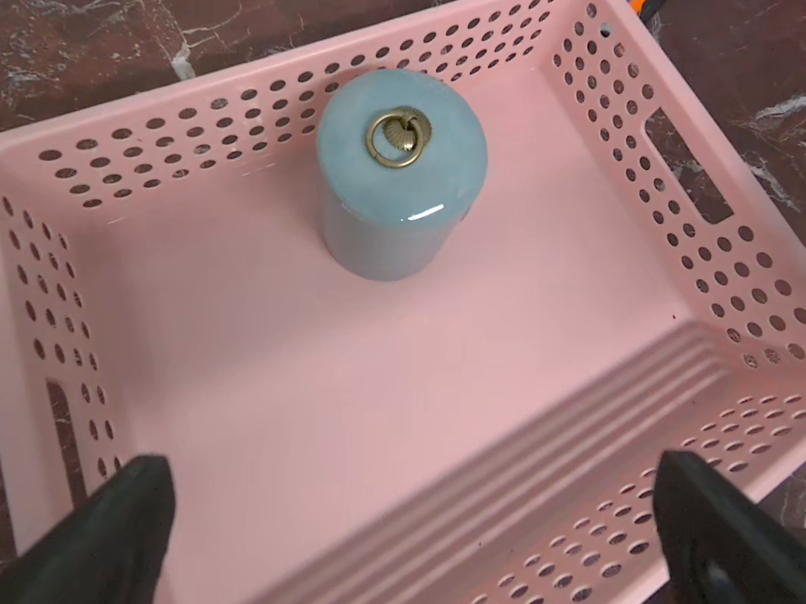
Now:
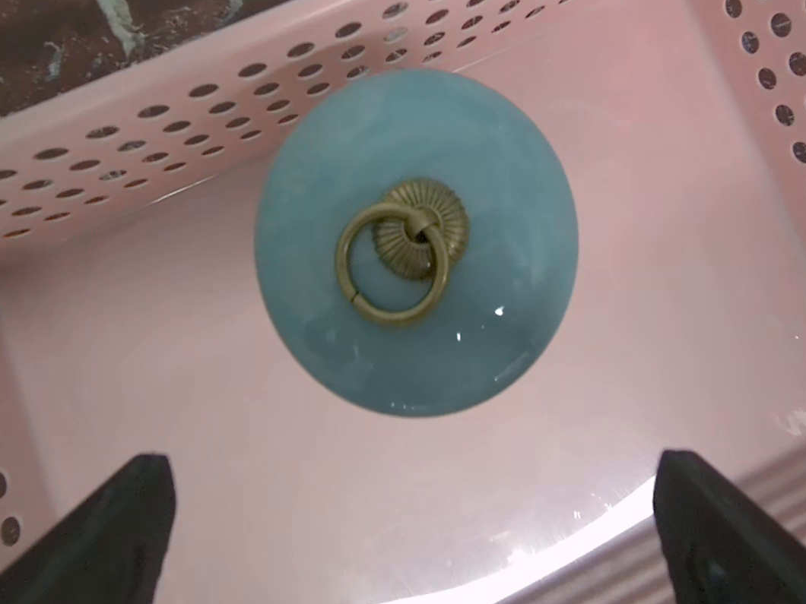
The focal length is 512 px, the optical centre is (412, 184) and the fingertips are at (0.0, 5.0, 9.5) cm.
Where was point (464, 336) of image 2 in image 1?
[431, 179]
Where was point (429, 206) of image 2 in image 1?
[412, 115]
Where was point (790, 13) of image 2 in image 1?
[594, 74]
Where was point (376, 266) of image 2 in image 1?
[386, 143]
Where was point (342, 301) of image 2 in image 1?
[369, 156]
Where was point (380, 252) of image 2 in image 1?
[387, 137]
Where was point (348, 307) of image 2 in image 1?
[372, 159]
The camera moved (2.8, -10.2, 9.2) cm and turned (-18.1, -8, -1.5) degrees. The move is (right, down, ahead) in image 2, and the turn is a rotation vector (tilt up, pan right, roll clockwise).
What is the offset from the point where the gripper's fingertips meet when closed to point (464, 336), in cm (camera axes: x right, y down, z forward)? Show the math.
Same point in image 1: (431, 179)
Lens distortion: small
Corrected for the turn = (431, 179) rotated by (18.1, 8, 1.5) degrees = (510, 11)
Parallax in y = 11 - 336 = -325 px
Pixels from centre = 11 - 184 = -173 px
Depth = (focal length · move down - pixels from centre · move ahead) / parallax = (512 · (-10.2) - (-173) · 9.2) / (-325) = (-5222.4 - (-1591.6)) / (-325) = -3630.8 / (-325) = 11.2 cm
Right of the camera ≈ 1.1 cm
Down from the camera ≈ 3.1 cm
Offset = (right, down, depth) - fingertips = (1.1, 3.1, 11.2) - (0.0, 5.0, 9.5) = (1.1, -1.9, 1.7) cm
Is that point where the fingertips would close? no
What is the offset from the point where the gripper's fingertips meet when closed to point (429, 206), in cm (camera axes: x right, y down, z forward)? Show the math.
Same point in image 1: (412, 115)
Lens distortion: small
Corrected for the turn = (412, 115) rotated by (18.1, 8, 1.5) degrees = (493, -64)
Parallax in y = -64 - 206 = -270 px
Pixels from centre = -64 - 184 = -248 px
Depth = (focal length · move down - pixels from centre · move ahead) / parallax = (512 · (-10.2) - (-248) · 9.2) / (-270) = (-5222.4 - (-2281.6)) / (-270) = -2940.8 / (-270) = 10.9 cm
Right of the camera = (x - centre x) · depth / focal length = (429 - 412) · 10.9 / 512 = 0.4 cm
Down from the camera = (y - centre y) · depth / focal length = (206 - 184) · 10.9 / 512 = 0.5 cm
Offset = (right, down, depth) - fingertips = (0.4, 0.5, 10.9) - (0.0, 5.0, 9.5) = (0.4, -4.5, 1.4) cm
Is that point where the fingertips would close? no
